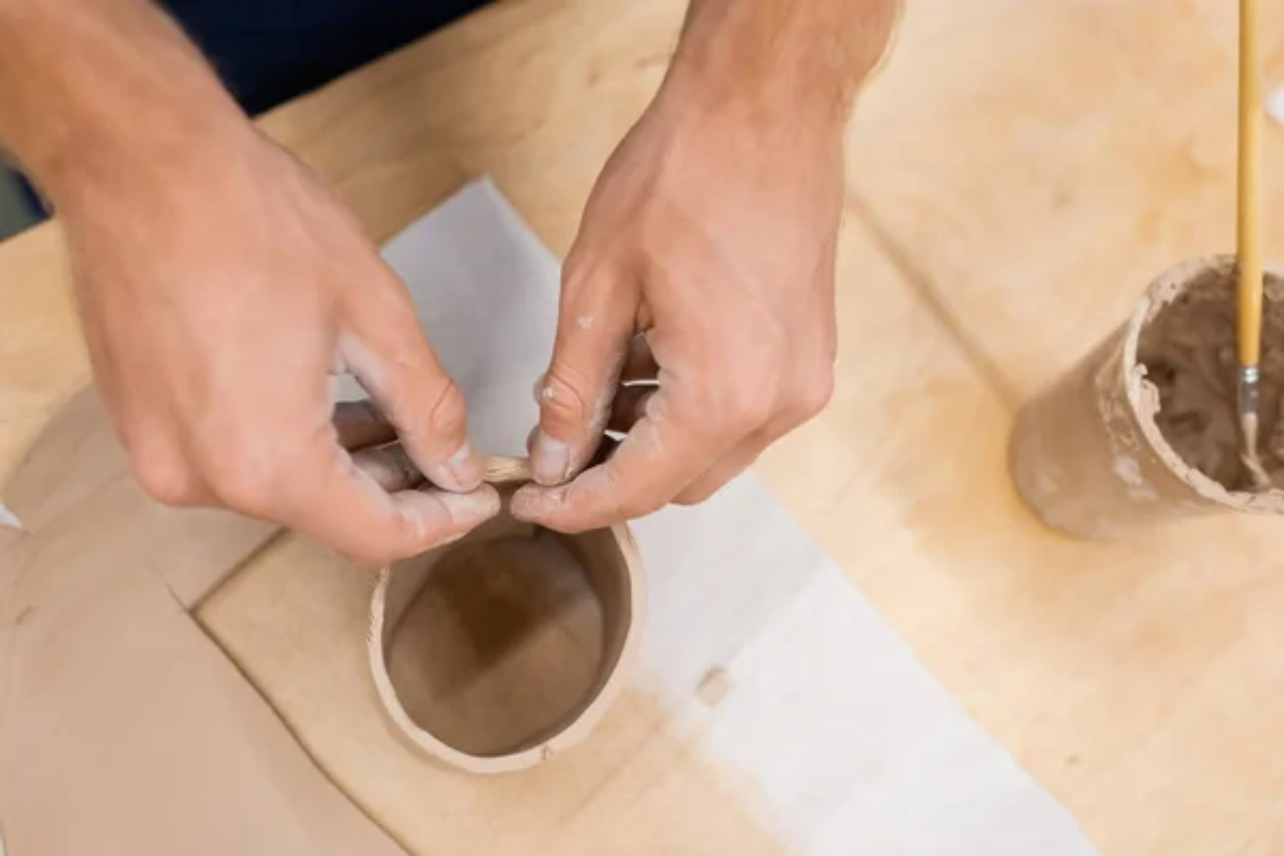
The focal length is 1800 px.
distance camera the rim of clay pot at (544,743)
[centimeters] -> Depth: 57.9 centimeters.
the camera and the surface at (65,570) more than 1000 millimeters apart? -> no
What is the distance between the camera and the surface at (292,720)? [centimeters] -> The surface at (292,720) sits about 64.0 centimeters away.
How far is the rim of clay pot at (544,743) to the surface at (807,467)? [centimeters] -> Roughly 16.5 centimeters.
